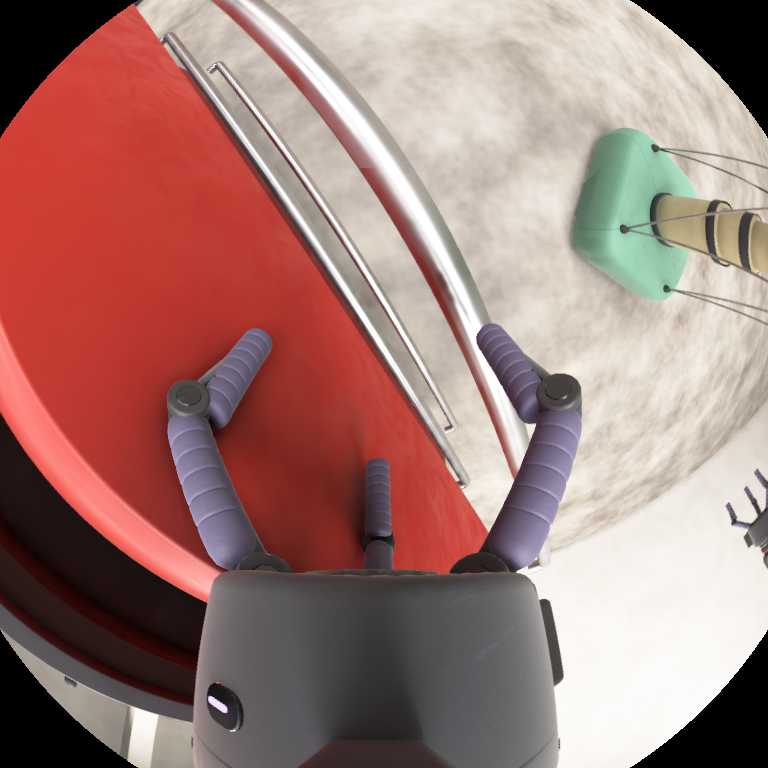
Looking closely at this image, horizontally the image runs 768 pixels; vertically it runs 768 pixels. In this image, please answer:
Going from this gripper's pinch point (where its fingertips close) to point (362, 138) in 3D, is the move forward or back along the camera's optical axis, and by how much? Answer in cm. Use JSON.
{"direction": "back", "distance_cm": 4.7}

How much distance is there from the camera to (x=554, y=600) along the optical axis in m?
1.54

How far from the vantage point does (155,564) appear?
0.10 metres

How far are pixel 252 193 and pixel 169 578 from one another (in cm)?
31.2

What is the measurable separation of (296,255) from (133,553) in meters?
0.26

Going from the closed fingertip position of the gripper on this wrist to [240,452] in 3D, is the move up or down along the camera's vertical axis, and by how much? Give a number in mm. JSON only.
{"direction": "down", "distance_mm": 23}

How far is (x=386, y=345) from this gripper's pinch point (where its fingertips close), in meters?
0.27

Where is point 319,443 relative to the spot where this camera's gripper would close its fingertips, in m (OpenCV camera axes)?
(-0.030, 0.029, 0.011)

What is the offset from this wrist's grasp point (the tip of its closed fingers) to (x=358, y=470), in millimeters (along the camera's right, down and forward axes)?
(-11, 51, 34)

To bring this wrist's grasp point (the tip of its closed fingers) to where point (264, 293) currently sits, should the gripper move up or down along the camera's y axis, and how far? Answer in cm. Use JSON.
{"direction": "up", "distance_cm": 5.6}

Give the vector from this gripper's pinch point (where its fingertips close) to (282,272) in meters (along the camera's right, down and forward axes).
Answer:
(-0.068, -0.082, 0.046)

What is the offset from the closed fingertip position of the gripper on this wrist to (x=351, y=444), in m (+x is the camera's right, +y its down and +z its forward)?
(-0.016, 0.036, 0.040)

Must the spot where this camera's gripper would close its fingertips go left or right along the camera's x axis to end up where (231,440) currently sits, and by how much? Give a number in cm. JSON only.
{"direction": "left", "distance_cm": 5.3}

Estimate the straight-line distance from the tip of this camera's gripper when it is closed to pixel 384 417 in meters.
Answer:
0.11

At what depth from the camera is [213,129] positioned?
138mm

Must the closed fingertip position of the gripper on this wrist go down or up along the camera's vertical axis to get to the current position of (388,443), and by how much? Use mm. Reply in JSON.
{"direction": "down", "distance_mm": 46}

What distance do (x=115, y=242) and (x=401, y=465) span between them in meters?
0.24

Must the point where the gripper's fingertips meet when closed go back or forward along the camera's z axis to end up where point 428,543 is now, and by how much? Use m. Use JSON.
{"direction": "forward", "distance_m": 0.077}

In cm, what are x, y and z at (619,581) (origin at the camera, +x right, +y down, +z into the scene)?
(201.6, 169.1, 128.1)

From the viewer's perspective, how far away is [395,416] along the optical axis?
26.6 centimetres
